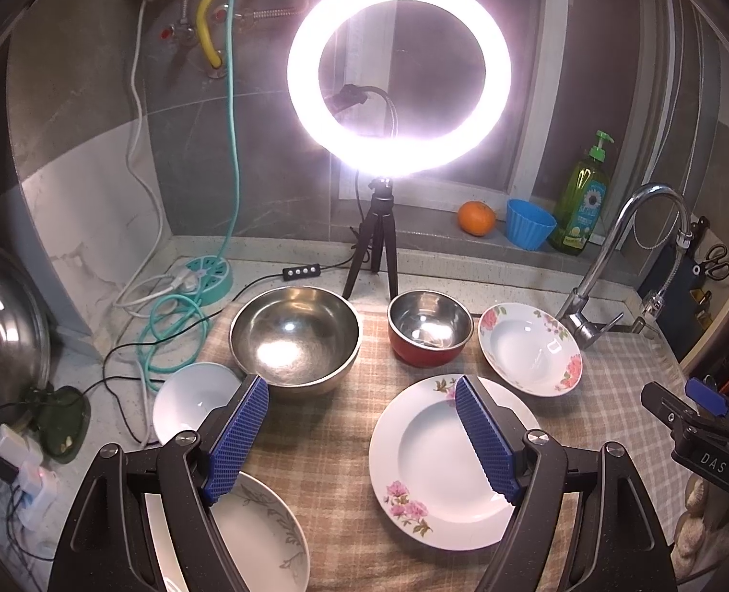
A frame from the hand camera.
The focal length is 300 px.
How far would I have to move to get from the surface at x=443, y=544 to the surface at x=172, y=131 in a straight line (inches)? 27
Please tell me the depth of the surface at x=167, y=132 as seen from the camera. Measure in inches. 15
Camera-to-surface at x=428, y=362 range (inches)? 14
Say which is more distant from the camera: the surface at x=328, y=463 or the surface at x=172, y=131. surface at x=172, y=131
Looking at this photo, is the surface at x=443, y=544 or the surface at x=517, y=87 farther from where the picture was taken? surface at x=517, y=87
